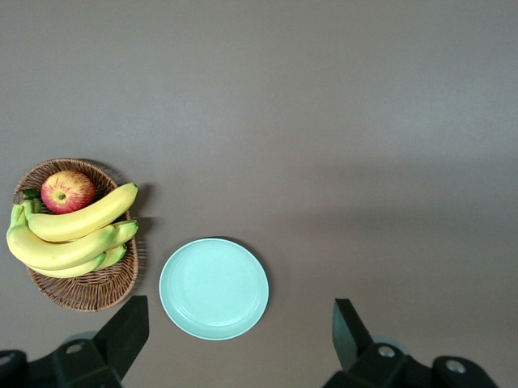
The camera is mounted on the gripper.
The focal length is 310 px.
<question>Is the plate located at (213, 287) currently positioned right of the claw? Return a boolean.</question>
<answer>false</answer>
<question>Relative to the plate located at (213, 287), tell me if the apple is right or left in the image.</question>
<answer>left</answer>
<question>The plate located at (213, 287) doesn't move. Which direction in the frame, up or down, does the apple have to travel to reach it?</question>
<answer>down</answer>
